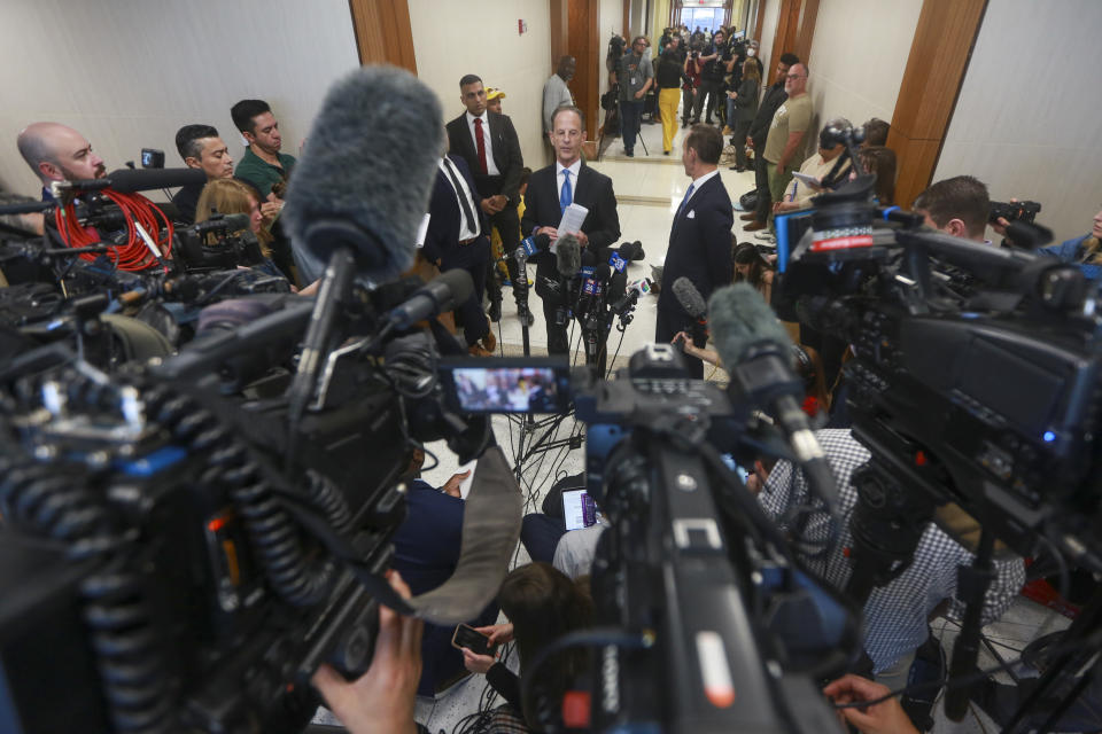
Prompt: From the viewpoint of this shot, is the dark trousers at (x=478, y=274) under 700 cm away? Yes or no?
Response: yes

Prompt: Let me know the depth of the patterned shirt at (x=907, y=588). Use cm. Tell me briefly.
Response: Around 158 cm.

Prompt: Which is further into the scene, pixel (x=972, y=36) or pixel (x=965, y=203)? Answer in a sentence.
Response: It's pixel (x=972, y=36).

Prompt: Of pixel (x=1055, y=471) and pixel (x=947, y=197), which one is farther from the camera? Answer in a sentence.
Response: Pixel (x=947, y=197), it's more distant.

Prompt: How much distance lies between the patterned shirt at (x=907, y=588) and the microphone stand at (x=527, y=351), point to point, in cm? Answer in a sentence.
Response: It comes to 160 cm.

